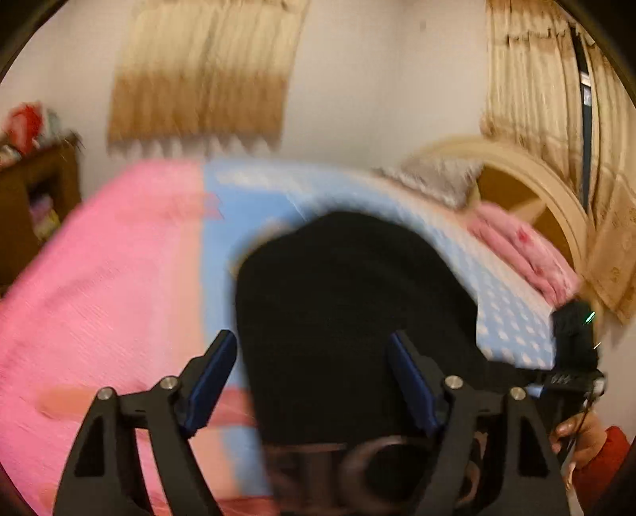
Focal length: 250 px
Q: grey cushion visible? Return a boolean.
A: True
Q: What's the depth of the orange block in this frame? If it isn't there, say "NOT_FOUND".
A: NOT_FOUND
